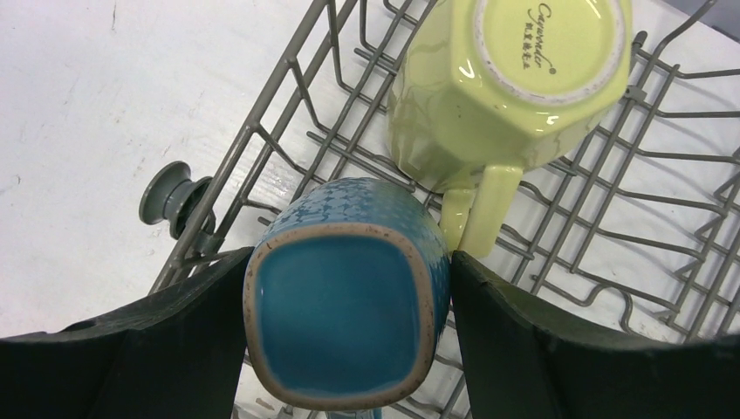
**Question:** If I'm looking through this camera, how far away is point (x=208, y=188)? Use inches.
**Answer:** about 5.6 in

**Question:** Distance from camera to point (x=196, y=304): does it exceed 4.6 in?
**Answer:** no

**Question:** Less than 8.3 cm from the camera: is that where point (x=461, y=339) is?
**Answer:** no

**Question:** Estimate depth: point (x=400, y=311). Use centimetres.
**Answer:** about 9.8 cm

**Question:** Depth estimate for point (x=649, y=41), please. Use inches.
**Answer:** about 9.6 in

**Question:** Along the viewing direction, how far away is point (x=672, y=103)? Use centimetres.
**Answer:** about 24.3 cm

